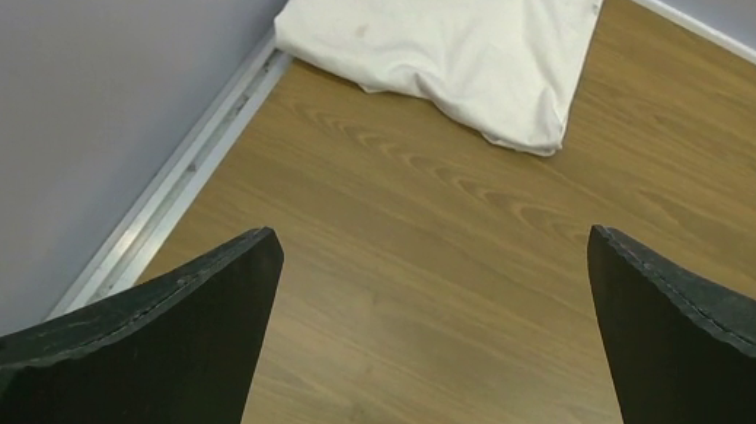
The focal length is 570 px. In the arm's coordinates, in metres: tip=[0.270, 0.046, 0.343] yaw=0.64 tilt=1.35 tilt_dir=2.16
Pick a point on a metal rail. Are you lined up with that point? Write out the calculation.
Metal rail: pixel (176, 184)
Spot straight below the gripper: (357, 381)
Offset right in the picture ≈ -0.164 m
Offset up in the picture ≈ 0.158 m
Picture right, in the arm's axes = (cos(yaw), sin(yaw)) = (cos(0.64), sin(0.64)) = (0.802, 0.597)
Picture up, in the arm's axes = (-sin(yaw), cos(yaw)) = (-0.597, 0.802)
Move = offset right × picture right + offset up × picture up = -0.164 × (0.802, 0.597) + 0.158 × (-0.597, 0.802) = (-0.226, 0.029) m
New position = tip + move = (0.270, 0.046) + (-0.226, 0.029) = (0.044, 0.075) m
Length of the move = √((-0.226)² + 0.029²) = 0.228 m
Lined up (within 0.02 m)? 0.228 ≥ 0.02, so no
